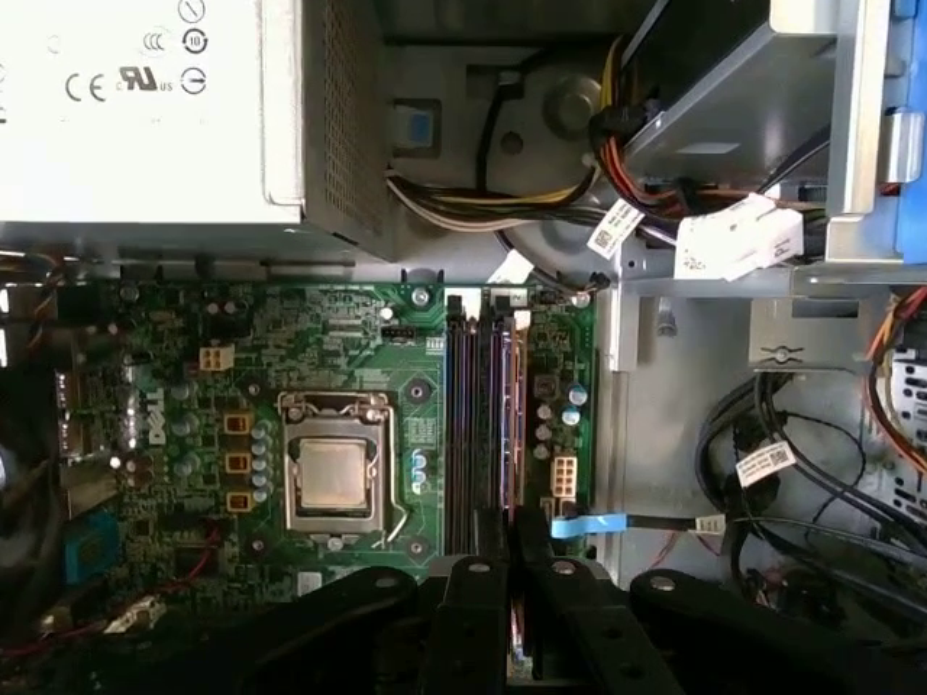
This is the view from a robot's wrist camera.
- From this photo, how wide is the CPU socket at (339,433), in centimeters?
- 4.9 centimeters
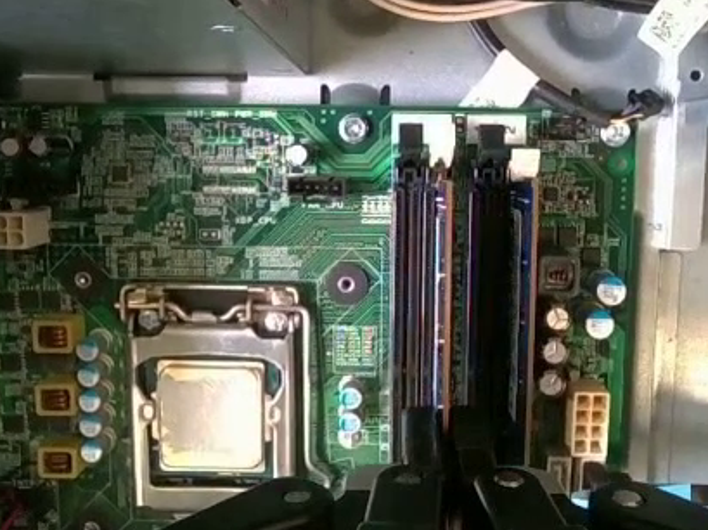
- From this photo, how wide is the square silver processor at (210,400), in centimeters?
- 3.0 centimeters
